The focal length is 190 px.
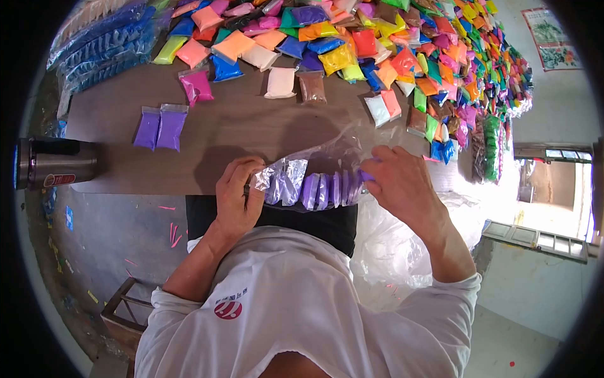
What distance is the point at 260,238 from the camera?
0.355 metres

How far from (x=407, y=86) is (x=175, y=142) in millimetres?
509

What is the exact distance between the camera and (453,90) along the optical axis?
0.357 metres

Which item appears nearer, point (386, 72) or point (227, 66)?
point (227, 66)

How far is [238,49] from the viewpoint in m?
0.252

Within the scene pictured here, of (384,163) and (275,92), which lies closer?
(384,163)

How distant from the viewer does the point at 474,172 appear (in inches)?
20.47

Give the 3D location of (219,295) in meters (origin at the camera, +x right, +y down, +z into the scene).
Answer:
(-0.138, 0.174, 0.263)

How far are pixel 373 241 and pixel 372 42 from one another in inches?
19.00

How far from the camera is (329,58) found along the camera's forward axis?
0.976 feet

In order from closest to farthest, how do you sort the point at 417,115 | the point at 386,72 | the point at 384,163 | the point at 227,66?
the point at 384,163 < the point at 227,66 < the point at 386,72 < the point at 417,115

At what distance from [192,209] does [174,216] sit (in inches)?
24.92

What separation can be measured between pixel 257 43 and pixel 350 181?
302mm

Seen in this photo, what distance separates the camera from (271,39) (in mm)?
279

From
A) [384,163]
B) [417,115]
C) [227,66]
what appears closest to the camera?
[384,163]

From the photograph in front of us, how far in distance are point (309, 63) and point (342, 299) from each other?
1.331 ft

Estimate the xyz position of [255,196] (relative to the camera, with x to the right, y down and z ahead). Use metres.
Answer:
(-0.063, 0.009, 0.257)

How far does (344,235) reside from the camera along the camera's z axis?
1.446 feet

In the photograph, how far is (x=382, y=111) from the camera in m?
0.351

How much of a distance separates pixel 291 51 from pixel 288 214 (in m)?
0.329

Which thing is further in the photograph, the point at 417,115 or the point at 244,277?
the point at 417,115

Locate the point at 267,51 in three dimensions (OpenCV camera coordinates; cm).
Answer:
(-6.5, -24.5, 28.0)

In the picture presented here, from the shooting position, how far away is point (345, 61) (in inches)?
11.95
